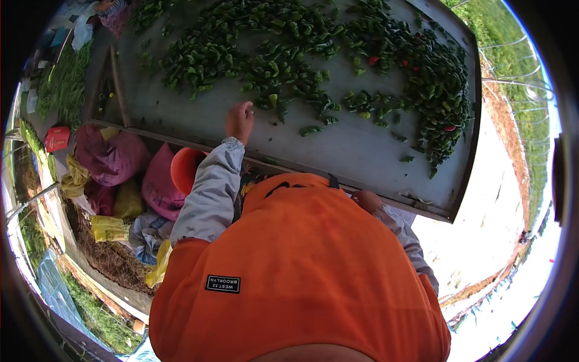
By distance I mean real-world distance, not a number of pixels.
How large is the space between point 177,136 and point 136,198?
1.03 meters

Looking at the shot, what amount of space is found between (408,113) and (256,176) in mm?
613

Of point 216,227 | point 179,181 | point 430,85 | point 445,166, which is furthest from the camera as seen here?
point 179,181

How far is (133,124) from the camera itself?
0.55 m

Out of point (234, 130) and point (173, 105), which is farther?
point (173, 105)

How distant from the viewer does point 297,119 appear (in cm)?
55.2

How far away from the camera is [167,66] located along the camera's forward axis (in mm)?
489

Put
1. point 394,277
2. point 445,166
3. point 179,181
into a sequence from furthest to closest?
point 179,181 → point 445,166 → point 394,277

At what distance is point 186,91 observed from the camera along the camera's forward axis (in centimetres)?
52.3

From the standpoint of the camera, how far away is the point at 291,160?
23.15 inches

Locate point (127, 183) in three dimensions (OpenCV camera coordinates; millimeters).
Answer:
(-1387, 35, 1202)

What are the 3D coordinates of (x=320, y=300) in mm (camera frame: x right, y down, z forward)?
(36, 119, 152)

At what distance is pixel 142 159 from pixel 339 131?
1387mm

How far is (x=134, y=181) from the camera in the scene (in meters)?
1.20

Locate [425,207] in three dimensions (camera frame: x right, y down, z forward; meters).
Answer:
(0.625, 0.124, 0.638)

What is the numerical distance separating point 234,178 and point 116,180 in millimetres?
1239

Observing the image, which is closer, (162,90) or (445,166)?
(162,90)

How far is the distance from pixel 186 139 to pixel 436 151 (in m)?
0.98

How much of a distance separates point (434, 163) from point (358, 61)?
509 millimetres

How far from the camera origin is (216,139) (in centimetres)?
58.6

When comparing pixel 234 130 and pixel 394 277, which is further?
pixel 234 130

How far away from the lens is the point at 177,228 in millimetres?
294

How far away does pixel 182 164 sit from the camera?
96.5 cm
